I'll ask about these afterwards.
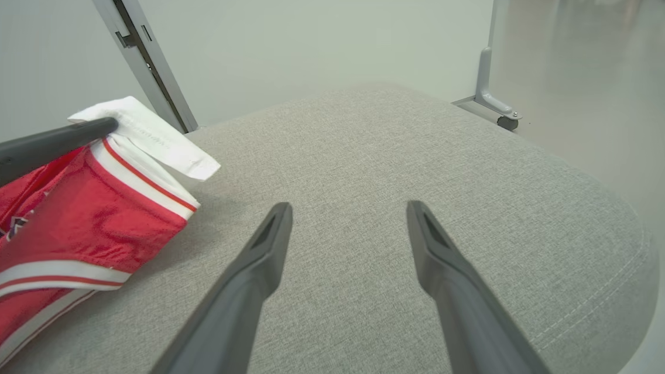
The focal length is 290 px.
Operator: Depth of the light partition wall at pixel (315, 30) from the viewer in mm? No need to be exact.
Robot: Around 778mm
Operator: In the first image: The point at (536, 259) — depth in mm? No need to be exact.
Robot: Around 206mm
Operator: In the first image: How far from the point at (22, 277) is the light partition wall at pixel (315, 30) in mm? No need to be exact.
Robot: Around 784mm
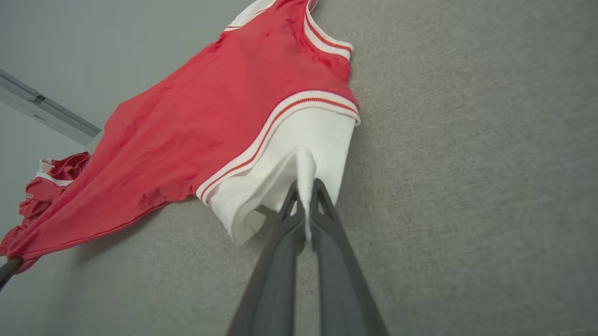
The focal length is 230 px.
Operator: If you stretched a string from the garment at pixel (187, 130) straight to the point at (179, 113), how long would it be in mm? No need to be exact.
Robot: Around 45mm
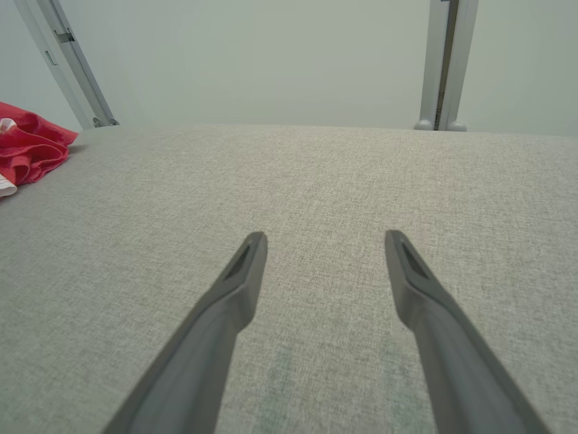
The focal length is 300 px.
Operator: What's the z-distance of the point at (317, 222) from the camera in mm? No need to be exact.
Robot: Around 205mm
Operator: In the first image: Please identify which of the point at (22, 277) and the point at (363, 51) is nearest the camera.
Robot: The point at (22, 277)
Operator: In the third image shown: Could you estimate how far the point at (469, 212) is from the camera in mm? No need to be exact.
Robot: Around 189mm
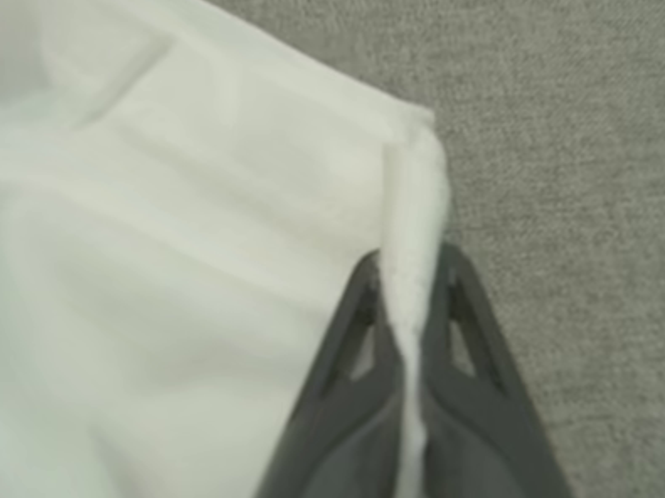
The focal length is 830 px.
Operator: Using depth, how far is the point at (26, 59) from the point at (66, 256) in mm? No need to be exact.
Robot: Around 34mm
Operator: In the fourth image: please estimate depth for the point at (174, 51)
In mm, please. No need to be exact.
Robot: Around 125mm
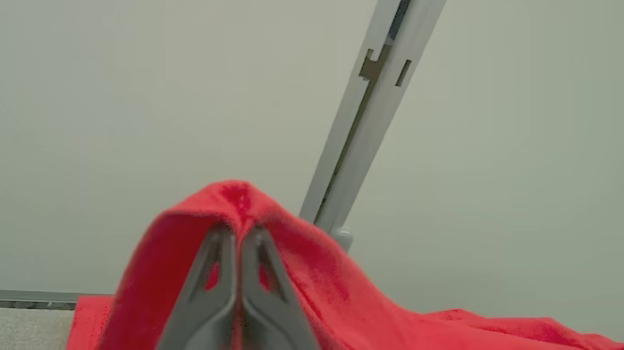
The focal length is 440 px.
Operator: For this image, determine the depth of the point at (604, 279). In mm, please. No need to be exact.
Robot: Around 933mm
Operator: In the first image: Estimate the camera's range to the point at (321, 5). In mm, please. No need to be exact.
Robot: Around 750mm
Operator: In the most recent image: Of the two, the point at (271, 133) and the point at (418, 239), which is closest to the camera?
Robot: The point at (271, 133)
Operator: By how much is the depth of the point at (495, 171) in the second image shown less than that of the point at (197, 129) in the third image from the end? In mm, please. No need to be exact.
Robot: 300mm
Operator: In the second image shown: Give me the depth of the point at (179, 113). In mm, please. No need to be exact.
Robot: Around 277mm
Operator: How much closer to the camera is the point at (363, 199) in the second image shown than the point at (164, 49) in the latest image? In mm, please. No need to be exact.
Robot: 341mm
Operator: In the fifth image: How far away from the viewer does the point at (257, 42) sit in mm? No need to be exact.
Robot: Around 519mm
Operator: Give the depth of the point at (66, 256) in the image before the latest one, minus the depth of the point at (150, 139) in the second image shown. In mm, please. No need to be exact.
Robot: -171mm
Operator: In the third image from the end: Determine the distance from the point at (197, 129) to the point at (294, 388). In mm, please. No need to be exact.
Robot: Around 372mm
